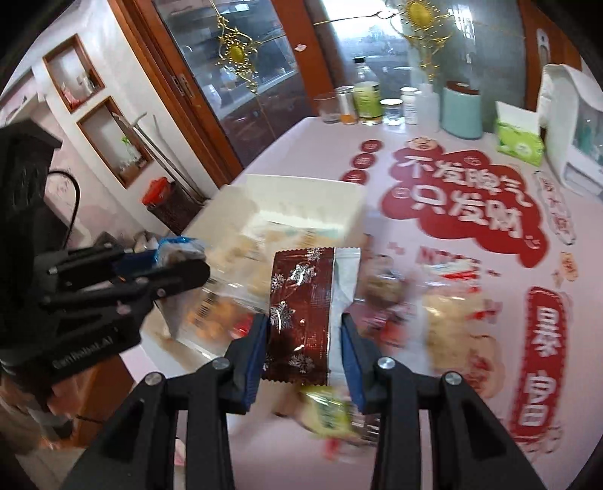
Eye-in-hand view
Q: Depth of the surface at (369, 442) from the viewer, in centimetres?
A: Around 18cm.
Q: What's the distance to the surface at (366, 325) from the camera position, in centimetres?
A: Its depth is about 20cm.
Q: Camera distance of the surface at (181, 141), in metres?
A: I'd estimate 1.07m.
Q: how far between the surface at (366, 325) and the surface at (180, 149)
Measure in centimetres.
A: roughly 143cm
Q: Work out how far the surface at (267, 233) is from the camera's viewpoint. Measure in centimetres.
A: I'd estimate 32cm.
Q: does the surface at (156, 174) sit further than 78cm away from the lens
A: yes
